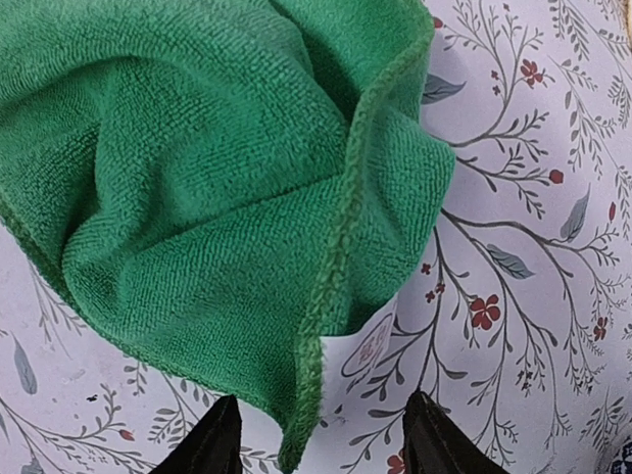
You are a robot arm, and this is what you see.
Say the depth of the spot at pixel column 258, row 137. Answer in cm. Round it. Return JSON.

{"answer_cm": 8}

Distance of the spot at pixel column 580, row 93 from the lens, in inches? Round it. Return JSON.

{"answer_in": 5}

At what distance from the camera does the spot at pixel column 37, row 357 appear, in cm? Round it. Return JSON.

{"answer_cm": 10}

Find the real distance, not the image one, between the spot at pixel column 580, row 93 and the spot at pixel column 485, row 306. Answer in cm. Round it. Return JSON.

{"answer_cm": 12}

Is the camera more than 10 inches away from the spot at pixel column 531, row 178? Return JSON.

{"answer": false}

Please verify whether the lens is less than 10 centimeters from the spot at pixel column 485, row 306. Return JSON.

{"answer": false}

